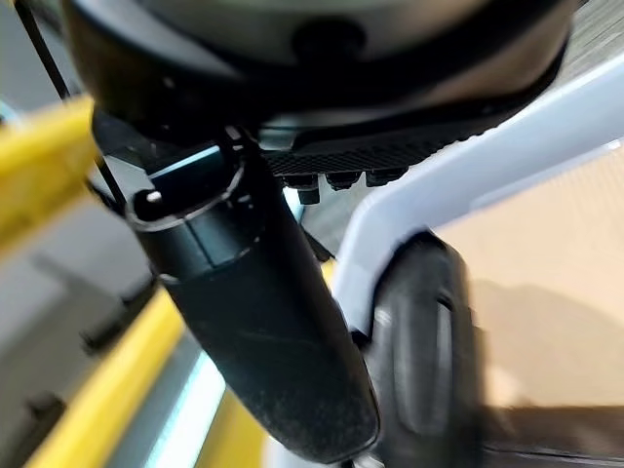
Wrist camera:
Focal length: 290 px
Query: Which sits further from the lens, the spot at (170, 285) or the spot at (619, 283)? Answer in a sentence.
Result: The spot at (619, 283) is further away.
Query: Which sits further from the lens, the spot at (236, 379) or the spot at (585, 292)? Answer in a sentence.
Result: The spot at (585, 292) is further away.
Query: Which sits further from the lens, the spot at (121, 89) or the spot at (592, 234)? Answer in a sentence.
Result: The spot at (592, 234) is further away.
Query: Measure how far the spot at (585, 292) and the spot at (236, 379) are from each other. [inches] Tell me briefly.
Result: Best guess: 11.2 inches.
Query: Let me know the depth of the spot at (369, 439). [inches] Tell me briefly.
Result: About 3.8 inches.
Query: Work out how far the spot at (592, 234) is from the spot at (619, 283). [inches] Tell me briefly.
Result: Best guess: 2.1 inches.
